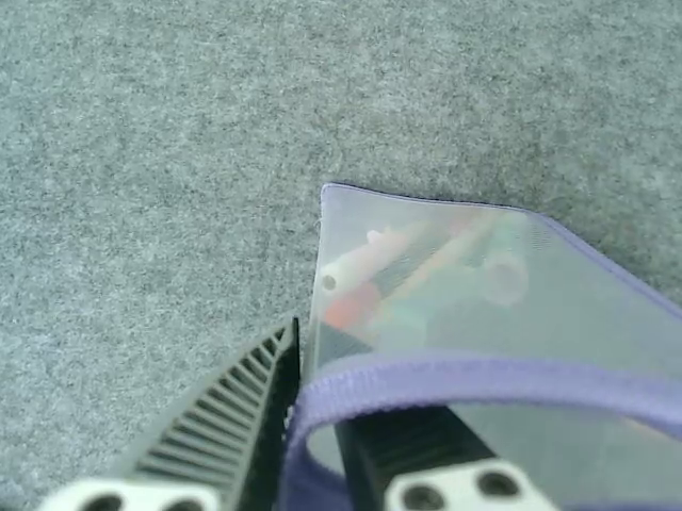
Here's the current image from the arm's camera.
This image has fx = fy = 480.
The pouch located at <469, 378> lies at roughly ninety-one millimetres from the camera.
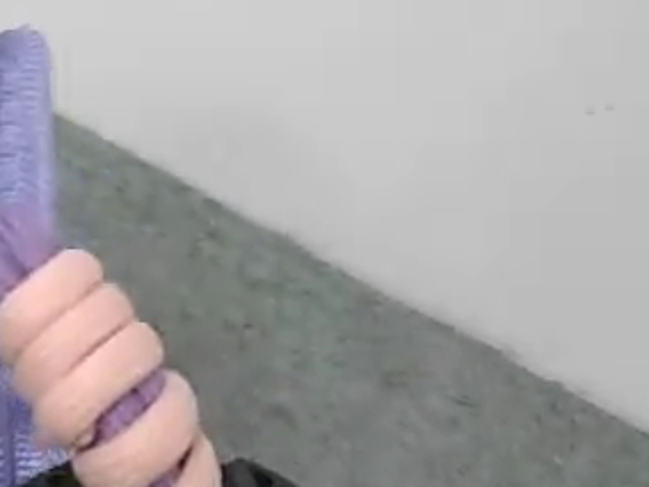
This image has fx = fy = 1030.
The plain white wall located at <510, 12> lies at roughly four hundred three millimetres from the camera.
